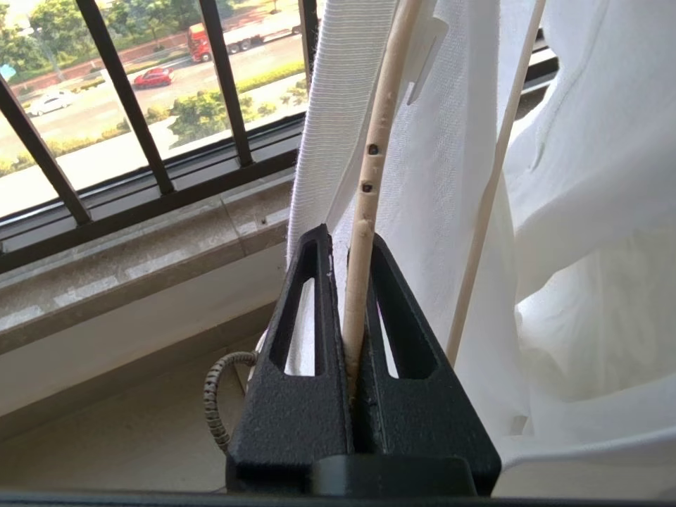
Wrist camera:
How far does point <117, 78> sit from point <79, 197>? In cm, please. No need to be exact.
Straight line: 19 centimeters.
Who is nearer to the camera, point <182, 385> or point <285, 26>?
Looks like point <285, 26>.
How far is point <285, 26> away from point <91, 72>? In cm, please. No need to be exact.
My estimate is 27 centimeters.
